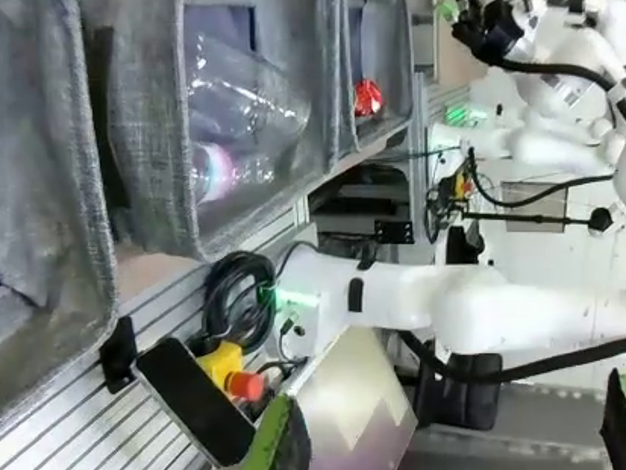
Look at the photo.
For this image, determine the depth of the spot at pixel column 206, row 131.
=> 0.429m
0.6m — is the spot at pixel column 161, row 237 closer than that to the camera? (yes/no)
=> yes
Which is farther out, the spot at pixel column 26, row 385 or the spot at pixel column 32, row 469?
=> the spot at pixel column 32, row 469
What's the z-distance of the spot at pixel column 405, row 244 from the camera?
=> 2.027m
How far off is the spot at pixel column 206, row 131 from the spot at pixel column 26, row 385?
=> 0.242m
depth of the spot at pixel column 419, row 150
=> 1.837m
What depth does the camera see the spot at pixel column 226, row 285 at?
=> 0.793m
